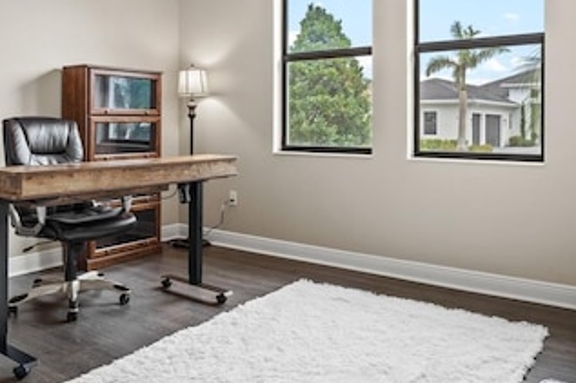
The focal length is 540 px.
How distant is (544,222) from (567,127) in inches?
23.3

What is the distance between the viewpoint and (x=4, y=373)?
2447 millimetres

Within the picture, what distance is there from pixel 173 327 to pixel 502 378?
1617mm

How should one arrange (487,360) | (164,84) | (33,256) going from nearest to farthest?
(487,360), (33,256), (164,84)

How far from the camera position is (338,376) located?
2.45 metres

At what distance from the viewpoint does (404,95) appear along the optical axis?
3.85 meters

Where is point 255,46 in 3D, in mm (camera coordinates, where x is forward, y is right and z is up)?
(4548, -284, 1254)

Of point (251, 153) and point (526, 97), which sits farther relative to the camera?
point (251, 153)

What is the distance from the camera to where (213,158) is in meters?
3.42

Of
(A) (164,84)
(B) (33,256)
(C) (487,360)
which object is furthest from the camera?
(A) (164,84)

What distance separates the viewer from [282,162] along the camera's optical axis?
177 inches

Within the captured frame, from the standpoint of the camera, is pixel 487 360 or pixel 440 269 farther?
pixel 440 269

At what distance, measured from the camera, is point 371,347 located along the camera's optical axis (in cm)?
274

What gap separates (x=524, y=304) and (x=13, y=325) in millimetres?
2936

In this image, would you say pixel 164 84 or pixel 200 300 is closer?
pixel 200 300

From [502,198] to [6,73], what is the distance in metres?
3.48

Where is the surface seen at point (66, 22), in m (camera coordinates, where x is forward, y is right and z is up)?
(4.07, -1.73, 1.32)

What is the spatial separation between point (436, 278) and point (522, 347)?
1075mm

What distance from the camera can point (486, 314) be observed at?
127 inches

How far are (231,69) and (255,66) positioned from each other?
259 millimetres

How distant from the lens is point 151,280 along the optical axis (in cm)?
379

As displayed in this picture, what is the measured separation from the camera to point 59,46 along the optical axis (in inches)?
159

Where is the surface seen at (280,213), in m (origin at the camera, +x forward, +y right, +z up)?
(4.52, -0.06, -0.16)
